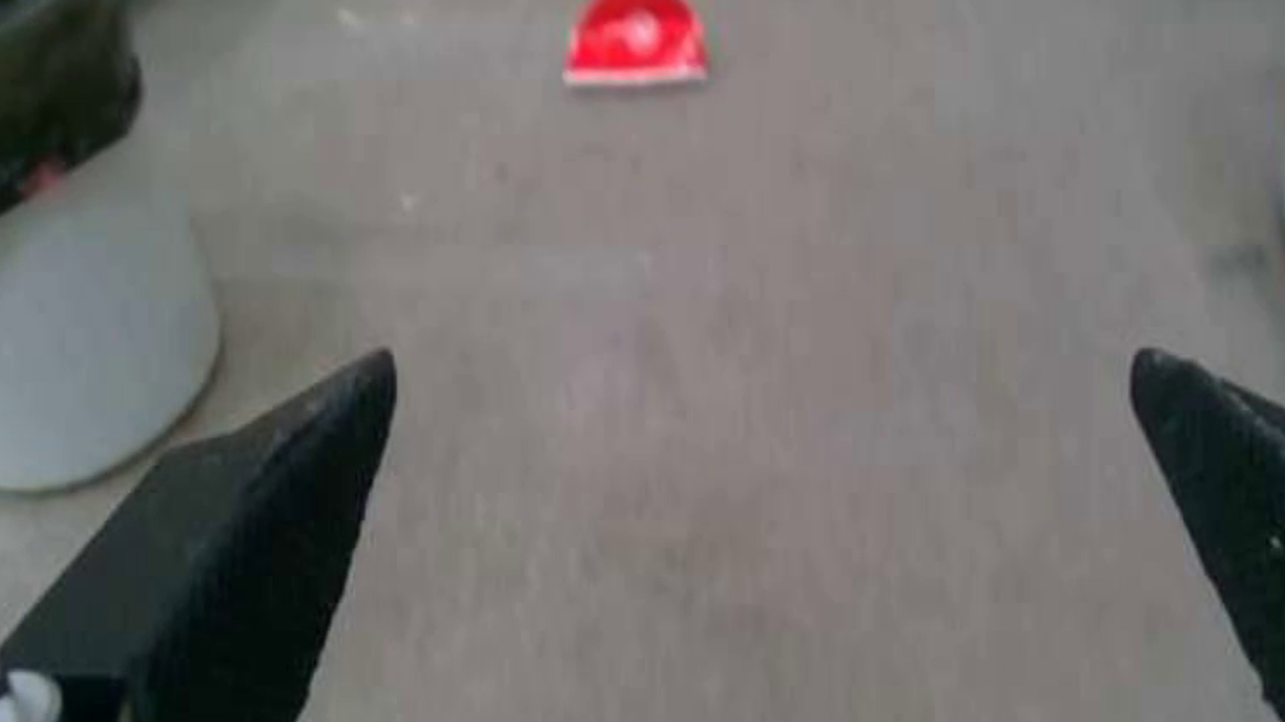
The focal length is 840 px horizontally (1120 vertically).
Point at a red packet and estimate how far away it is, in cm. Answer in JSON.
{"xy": [637, 38], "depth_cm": 97.1}
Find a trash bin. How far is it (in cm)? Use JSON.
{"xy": [40, 314], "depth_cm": 57.8}
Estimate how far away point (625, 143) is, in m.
0.880
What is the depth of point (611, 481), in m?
0.592
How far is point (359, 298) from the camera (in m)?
0.743
